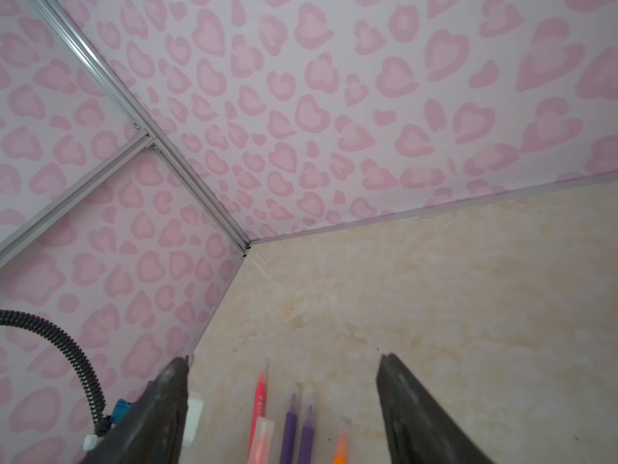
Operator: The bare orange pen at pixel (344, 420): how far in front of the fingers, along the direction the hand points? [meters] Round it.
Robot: 0.15 m
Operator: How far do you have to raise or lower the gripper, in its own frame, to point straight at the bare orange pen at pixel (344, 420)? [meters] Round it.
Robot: down by 0.31 m
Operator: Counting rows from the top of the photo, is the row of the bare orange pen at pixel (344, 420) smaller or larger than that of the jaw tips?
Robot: larger
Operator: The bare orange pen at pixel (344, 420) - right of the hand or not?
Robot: yes
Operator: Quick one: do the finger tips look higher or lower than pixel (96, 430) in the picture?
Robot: higher
